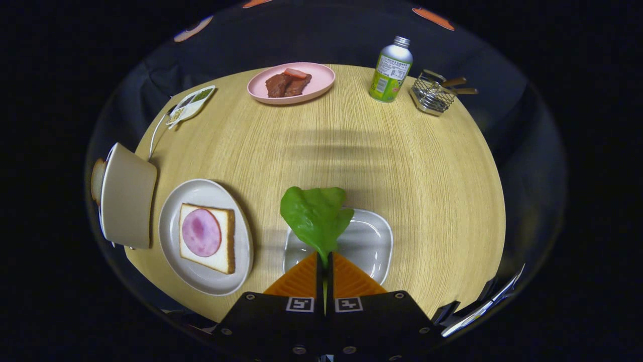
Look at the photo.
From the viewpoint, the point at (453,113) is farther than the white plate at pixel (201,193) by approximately 102 millimetres.
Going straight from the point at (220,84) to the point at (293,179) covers 501 millimetres.
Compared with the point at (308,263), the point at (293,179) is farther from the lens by 124 millimetres.
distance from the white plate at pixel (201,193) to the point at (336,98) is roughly 340 millimetres
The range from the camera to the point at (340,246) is 203 millimetres.
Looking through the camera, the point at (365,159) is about 258 millimetres away.
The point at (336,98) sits 310 millimetres from the camera.
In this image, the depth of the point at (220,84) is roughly 355 millimetres.
